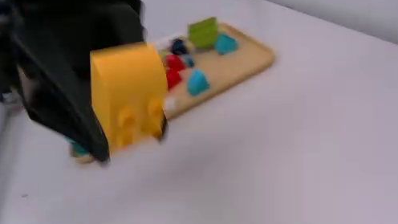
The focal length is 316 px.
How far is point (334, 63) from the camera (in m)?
0.477
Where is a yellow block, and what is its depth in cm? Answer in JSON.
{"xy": [127, 80], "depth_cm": 14.3}
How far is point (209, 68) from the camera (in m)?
0.591
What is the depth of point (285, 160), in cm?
36.3
